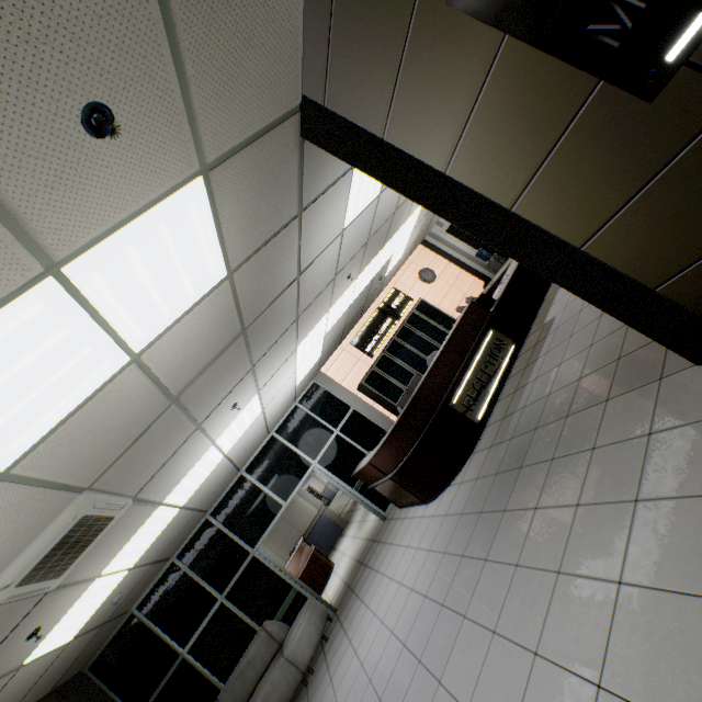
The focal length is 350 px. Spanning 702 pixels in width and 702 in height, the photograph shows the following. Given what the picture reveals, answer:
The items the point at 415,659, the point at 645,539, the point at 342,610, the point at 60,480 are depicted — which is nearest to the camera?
the point at 645,539

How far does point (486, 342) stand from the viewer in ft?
20.4

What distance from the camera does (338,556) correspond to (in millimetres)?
10555

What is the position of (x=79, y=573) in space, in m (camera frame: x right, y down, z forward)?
(-2.96, 2.42, 3.82)

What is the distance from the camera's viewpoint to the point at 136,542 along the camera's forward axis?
4793 mm

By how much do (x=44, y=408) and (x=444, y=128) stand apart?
2988mm

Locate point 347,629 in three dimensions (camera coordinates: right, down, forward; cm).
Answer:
(-6, 452, 571)

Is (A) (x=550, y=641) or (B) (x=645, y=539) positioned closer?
(B) (x=645, y=539)

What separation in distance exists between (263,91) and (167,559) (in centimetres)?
792

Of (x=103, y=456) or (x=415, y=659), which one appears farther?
(x=415, y=659)

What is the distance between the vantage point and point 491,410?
18.4 feet

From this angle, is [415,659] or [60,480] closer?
[60,480]

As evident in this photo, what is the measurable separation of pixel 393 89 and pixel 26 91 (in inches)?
71.8

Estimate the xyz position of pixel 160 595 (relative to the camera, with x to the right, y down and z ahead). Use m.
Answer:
(-3.66, 4.69, 6.74)

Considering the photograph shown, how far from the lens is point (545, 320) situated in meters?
5.98

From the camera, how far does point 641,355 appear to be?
2979 millimetres

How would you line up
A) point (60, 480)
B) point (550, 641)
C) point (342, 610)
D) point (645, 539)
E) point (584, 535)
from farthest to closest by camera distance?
point (342, 610) → point (60, 480) → point (584, 535) → point (550, 641) → point (645, 539)

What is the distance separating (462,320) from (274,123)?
4.77 m

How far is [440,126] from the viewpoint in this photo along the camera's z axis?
2174mm

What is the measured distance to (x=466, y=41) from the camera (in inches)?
71.0

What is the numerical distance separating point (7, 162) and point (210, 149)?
1.02 meters

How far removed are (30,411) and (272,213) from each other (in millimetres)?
2205

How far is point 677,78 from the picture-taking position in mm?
1504
